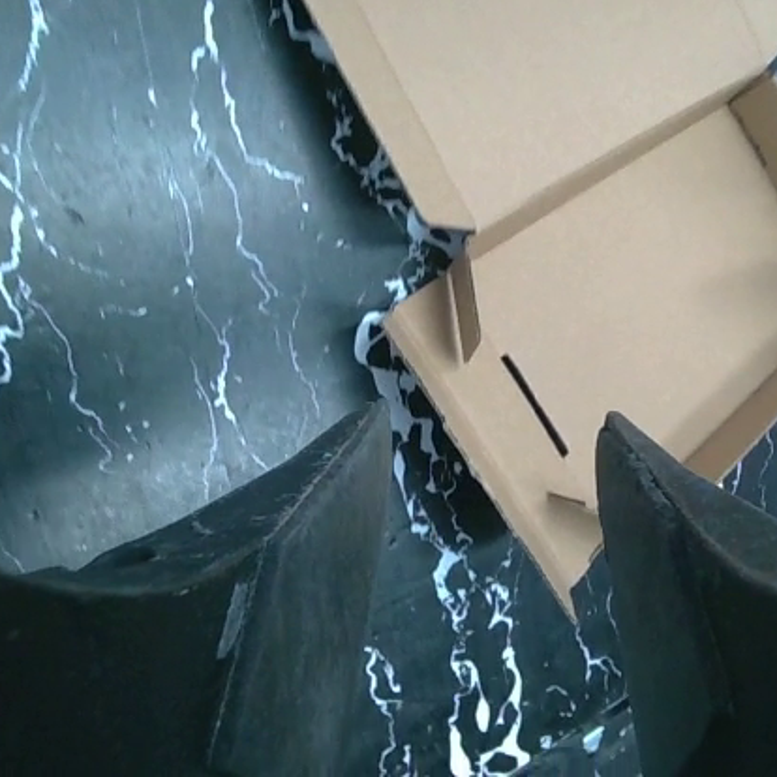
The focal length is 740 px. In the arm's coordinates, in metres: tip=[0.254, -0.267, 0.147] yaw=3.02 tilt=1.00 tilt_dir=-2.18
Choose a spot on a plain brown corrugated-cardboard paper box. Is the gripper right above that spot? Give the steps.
Plain brown corrugated-cardboard paper box: pixel (556, 44)
Going straight down, the gripper lands at: (269, 374)
Error right in the image ≈ 0.107 m
Error up in the image ≈ 0.130 m
Image right, in the arm's axes = (cos(yaw), sin(yaw)) = (cos(3.02), sin(3.02)) = (-0.993, 0.121)
Image up, in the arm's axes = (-sin(yaw), cos(yaw)) = (-0.121, -0.993)
Move = error right × image right + error up × image up = 0.107 × (-0.993, 0.121) + 0.130 × (-0.121, -0.993) = (-0.122, -0.116) m
Target = tip + move = (0.254, -0.267) + (-0.122, -0.116) = (0.132, -0.383) m
Distance to move = √((-0.122)² + (-0.116)²) = 0.168 m
Lined up (within 0.02 m)? 0.168 ≥ 0.02, so no
